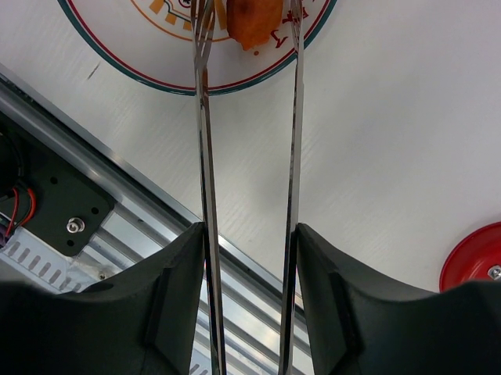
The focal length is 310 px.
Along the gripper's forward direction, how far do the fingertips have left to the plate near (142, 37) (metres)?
Depth-wise, along the approach, the plate near (142, 37) lies in front of the fingers by 0.143 m.
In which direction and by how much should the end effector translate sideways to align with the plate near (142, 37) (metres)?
The left/right gap between the gripper fingers and the plate near (142, 37) measures 0.078 m to the left.
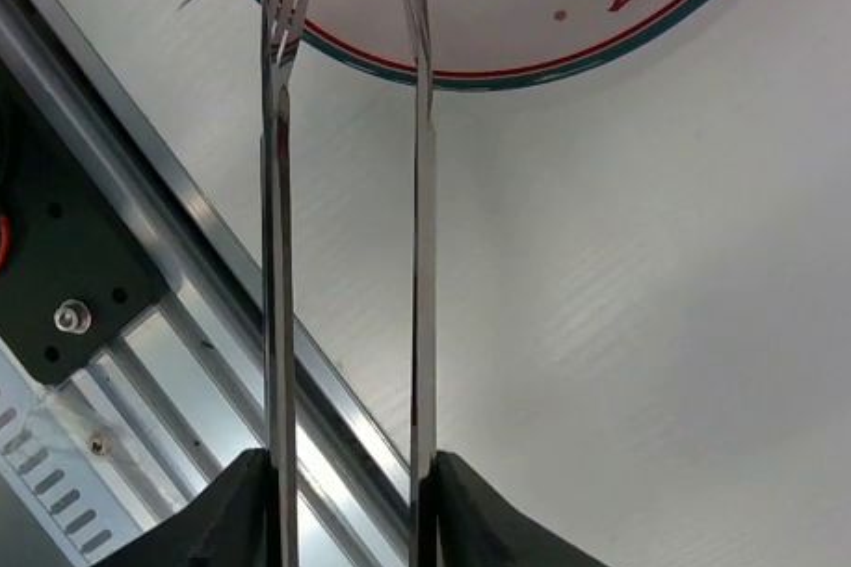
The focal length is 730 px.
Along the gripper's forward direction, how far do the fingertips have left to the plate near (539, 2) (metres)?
Depth-wise, along the approach, the plate lies in front of the fingers by 0.154 m.
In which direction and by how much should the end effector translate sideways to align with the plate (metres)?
The left/right gap between the gripper fingers and the plate measures 0.059 m to the right.
